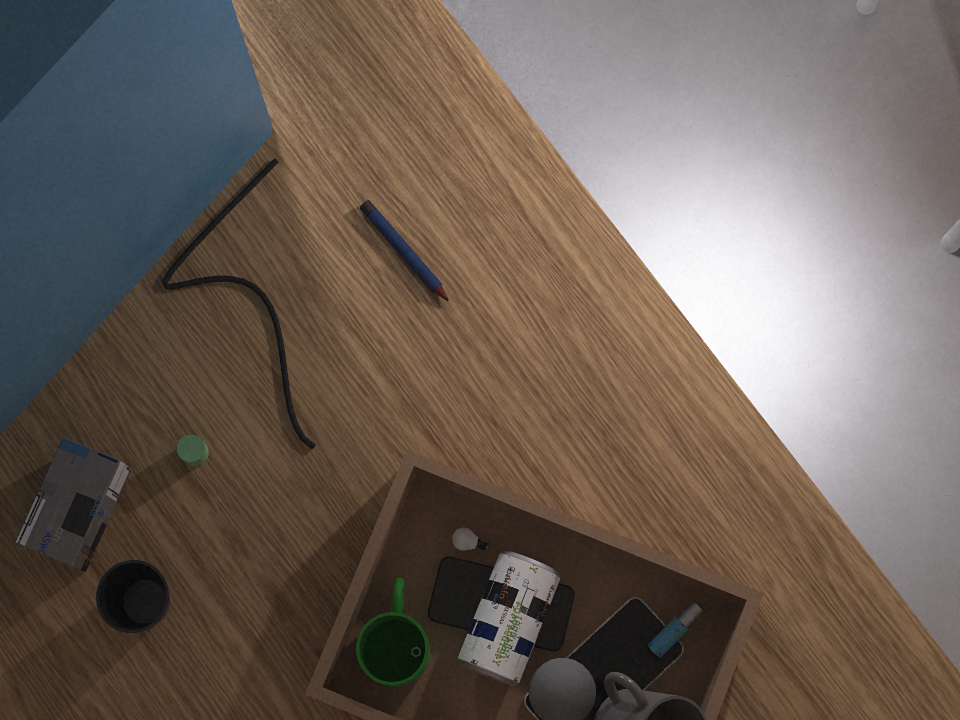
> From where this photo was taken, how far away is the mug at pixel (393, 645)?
1.96m
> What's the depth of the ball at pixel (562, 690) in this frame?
1.88m
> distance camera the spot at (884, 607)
1.98m
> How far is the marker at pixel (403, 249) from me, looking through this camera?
2.03m
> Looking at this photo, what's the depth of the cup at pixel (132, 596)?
1.97m
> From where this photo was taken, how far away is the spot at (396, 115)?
2.08m
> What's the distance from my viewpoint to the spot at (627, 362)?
2.03m
